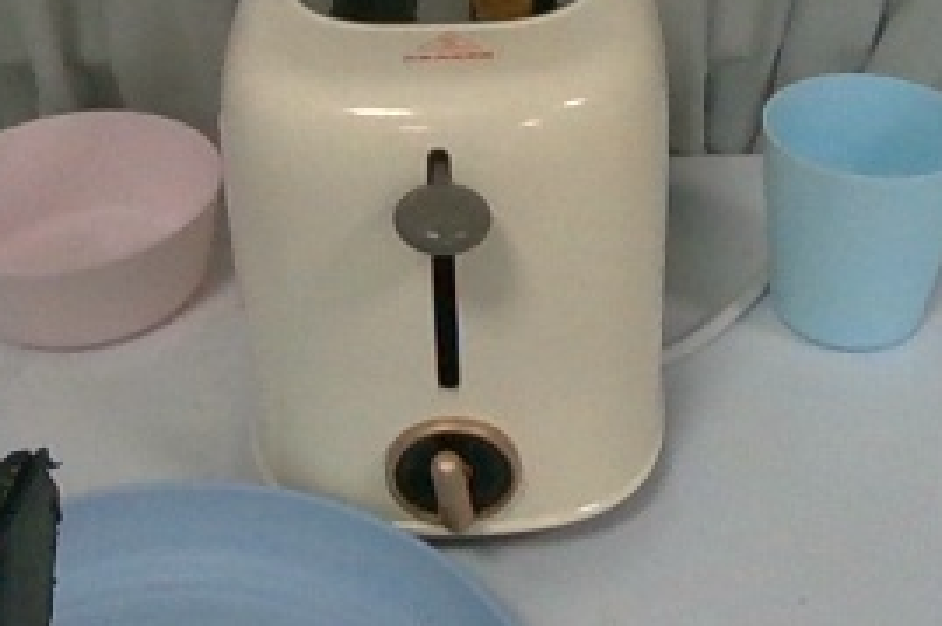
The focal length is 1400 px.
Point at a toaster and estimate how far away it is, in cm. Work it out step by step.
Position in the image: (442, 180)
Edges: (225, 187), (663, 187)
Size in the image = 663 - 225 = 438 px
Physical size ≈ 12.2 cm
Depth = focal length * physical size / size in the image = 1400 * 12.2 / 438 = 39.0 cm
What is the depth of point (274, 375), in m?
0.412
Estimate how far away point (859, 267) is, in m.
0.489
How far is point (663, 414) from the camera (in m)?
0.489
